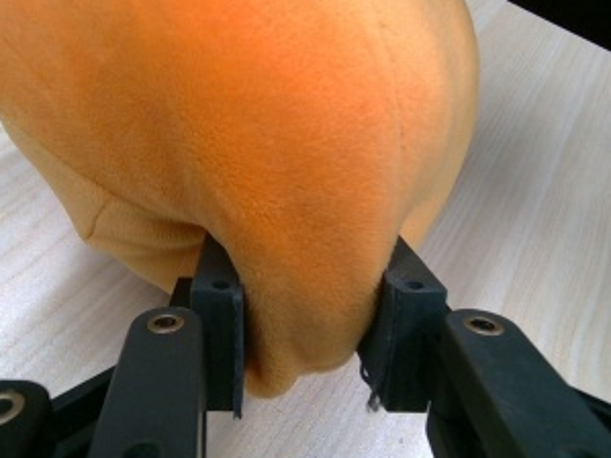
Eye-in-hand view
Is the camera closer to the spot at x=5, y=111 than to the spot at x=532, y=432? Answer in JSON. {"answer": false}
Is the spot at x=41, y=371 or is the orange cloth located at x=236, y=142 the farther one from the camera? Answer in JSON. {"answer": "spot at x=41, y=371"}
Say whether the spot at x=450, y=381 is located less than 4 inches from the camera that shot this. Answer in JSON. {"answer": true}
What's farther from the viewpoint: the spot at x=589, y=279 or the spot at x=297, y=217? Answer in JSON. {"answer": "spot at x=589, y=279"}
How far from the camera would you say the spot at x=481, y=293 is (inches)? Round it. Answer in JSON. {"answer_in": 7}
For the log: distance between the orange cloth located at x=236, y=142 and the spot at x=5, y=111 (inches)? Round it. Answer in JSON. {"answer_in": 2}
